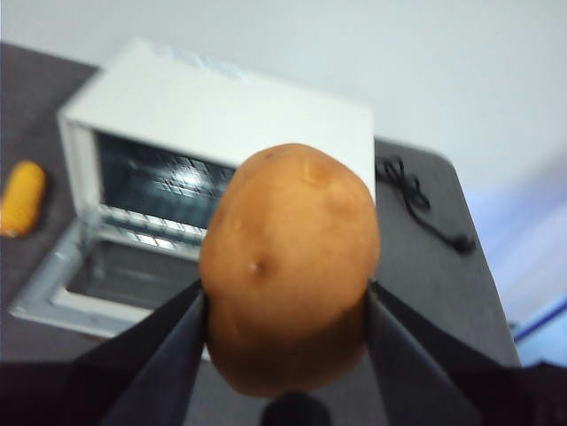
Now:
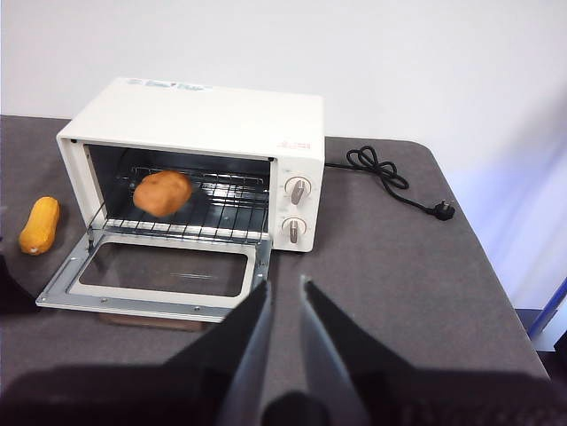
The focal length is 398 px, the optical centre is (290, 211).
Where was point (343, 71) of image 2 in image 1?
[384, 65]
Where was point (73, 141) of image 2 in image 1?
[81, 126]
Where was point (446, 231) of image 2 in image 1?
[464, 267]
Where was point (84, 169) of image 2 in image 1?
[86, 155]
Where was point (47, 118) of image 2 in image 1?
[35, 52]
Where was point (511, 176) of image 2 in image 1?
[523, 202]
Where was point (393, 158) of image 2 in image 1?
[416, 169]
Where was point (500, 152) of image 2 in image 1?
[519, 177]
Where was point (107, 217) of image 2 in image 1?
[103, 207]
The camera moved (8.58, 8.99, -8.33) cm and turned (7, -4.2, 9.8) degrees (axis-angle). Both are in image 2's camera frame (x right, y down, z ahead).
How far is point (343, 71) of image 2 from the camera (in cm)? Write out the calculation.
Match in image 1: (384, 65)
Lens distortion: small
Corrected for the turn = (384, 65) rotated by (-7, 4.2, -9.8) degrees = (389, 100)
Disparity in x = 389 - 343 = 46 px
Pixels from centre = 389 - 290 = 99 px
Depth = (focal length * move right - pixels from centre * move ahead) / disparity = (398 * 8.58 - 99 * (-8.33)) / 46 = (3414.84 - (-824.67)) / 46 = 4239.51 / 46 = 92.2 cm
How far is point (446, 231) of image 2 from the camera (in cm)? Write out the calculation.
Match in image 1: (464, 267)
Lens distortion: small
Corrected for the turn = (464, 267) rotated by (-7, 4.2, -9.8) degrees = (516, 285)
Disparity in x = 516 - 446 = 70 px
Pixels from centre = 516 - 290 = 226 px
Depth = (focal length * move right - pixels from centre * move ahead) / disparity = (398 * 8.58 - 226 * (-8.33)) / 70 = (3414.84 - (-1882.58)) / 70 = 5297.42 / 70 = 75.7 cm
